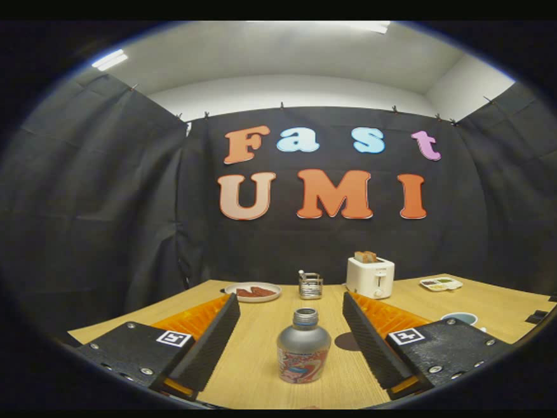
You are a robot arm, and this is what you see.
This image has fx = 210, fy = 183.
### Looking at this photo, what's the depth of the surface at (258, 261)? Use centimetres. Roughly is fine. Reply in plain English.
In this image, the depth of the surface at (258, 261) is roughly 90 cm.

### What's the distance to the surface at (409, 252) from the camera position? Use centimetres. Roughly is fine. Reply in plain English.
Relative to the camera, the surface at (409, 252) sits at a depth of 80 cm.

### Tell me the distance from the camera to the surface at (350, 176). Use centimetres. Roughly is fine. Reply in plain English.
From where the picture was taken, the surface at (350, 176) is about 88 cm away.

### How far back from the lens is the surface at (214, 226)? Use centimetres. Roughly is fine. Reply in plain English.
The surface at (214, 226) sits 97 cm from the camera.

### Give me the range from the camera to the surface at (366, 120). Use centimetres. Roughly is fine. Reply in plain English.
The camera is separated from the surface at (366, 120) by 91 cm.

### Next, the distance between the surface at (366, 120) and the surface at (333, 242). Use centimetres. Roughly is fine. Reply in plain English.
The surface at (333, 242) lies at a distance from the surface at (366, 120) of about 72 cm.

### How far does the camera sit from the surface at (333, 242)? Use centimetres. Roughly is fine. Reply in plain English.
The surface at (333, 242) has a depth from the camera of 86 cm.

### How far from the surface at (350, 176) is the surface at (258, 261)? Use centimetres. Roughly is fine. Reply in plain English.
The segment joining the surface at (258, 261) and the surface at (350, 176) has a length of 60 cm.

